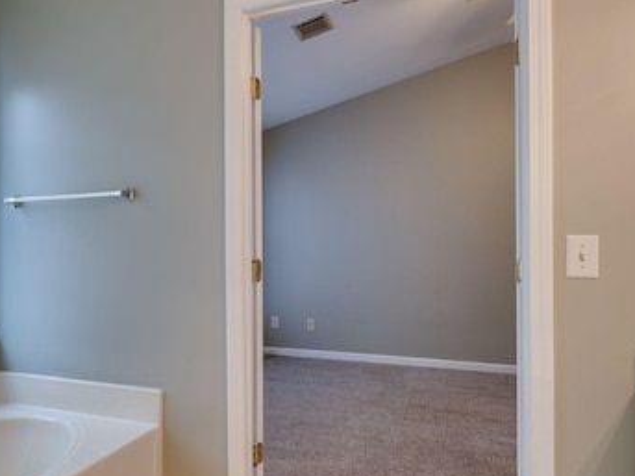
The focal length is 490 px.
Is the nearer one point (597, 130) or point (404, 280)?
point (597, 130)

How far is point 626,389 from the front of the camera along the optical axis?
1.60 metres

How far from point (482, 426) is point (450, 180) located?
88.5 inches

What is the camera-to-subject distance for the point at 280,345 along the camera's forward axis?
5.27 m

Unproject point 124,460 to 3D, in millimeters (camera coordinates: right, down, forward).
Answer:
(-684, 790, 1628)

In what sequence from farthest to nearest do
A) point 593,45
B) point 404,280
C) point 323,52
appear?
point 404,280
point 323,52
point 593,45

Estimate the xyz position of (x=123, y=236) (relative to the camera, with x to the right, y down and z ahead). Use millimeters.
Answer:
(-795, -8, 1883)

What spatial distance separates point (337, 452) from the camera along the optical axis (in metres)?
2.84

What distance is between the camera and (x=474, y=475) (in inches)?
106

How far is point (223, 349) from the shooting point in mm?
1800

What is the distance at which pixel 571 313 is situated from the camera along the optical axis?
161cm

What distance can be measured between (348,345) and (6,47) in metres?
3.97

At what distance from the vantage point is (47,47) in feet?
6.49

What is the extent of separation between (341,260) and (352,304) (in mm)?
449

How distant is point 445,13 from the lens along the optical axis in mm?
3691

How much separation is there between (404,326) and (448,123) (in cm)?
192

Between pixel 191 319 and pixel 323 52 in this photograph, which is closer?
pixel 191 319

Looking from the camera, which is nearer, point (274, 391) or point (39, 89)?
point (39, 89)

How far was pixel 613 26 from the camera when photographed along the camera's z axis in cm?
160

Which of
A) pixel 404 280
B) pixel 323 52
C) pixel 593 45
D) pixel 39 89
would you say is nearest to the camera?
pixel 593 45

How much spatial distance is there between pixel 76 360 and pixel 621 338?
188cm

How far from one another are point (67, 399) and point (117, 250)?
2.22 ft

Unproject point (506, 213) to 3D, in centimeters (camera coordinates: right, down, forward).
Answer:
(157, -21, 479)
